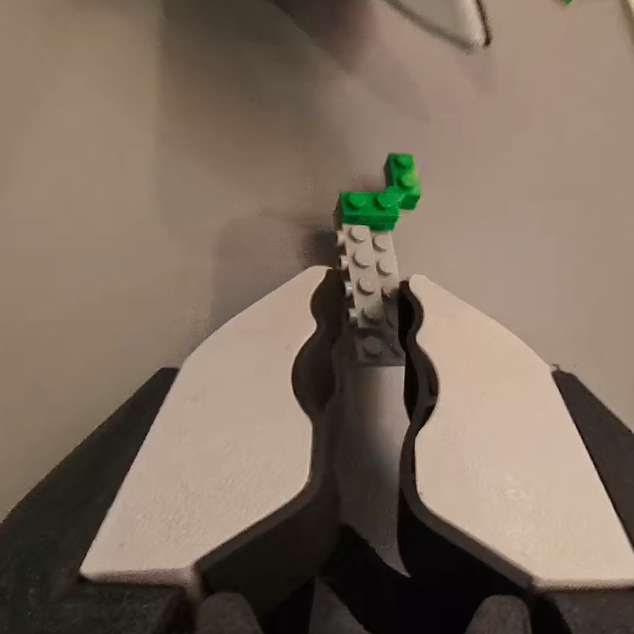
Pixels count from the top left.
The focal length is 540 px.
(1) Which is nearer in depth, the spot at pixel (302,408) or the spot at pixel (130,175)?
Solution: the spot at pixel (302,408)
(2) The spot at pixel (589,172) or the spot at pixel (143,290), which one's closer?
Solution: the spot at pixel (143,290)
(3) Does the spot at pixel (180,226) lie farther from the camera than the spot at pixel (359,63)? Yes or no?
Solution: no
